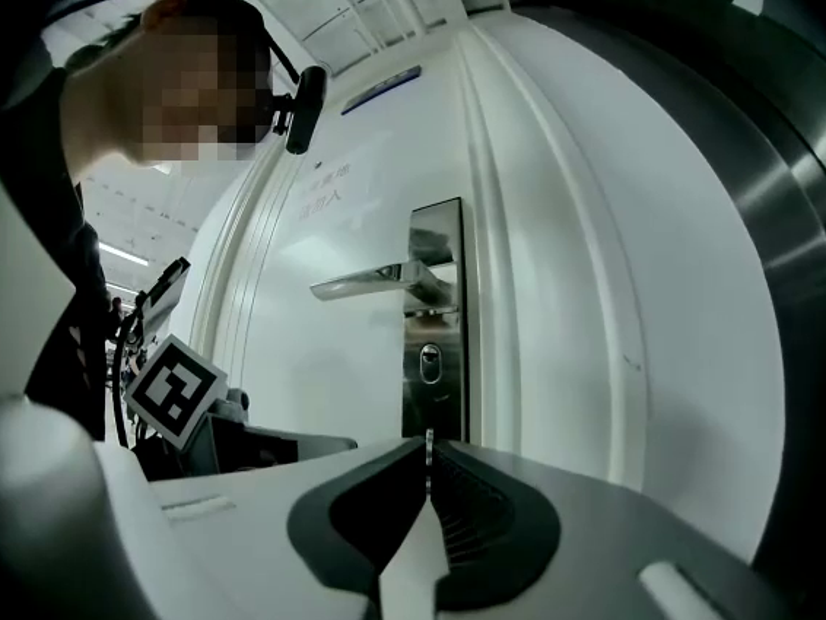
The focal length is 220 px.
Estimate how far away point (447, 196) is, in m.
0.266
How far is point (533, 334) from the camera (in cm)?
16.0
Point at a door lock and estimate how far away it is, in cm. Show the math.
Pixel: (431, 363)
Edges: (430, 343), (430, 384)
Size in pixels = 384 - 343 = 41 px
Real size ≈ 4.0 cm
Distance from the camera = focal length · real size / size in pixels = 220 · 4.0 / 41 = 21.5 cm
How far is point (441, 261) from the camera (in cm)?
23.7
